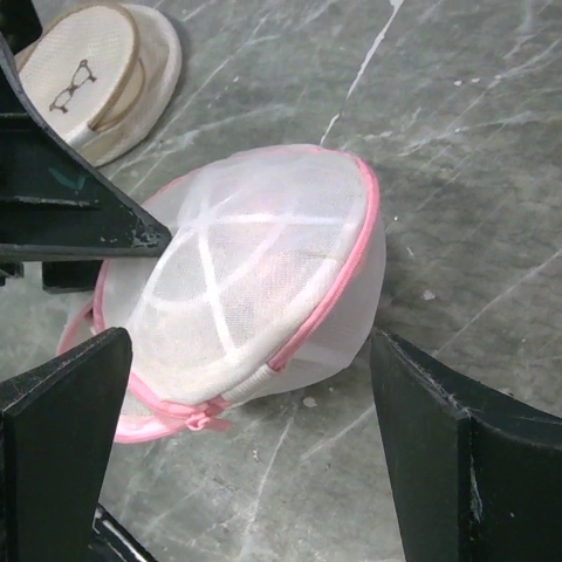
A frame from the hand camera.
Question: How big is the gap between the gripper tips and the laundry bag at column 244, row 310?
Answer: ~4.9 centimetres.

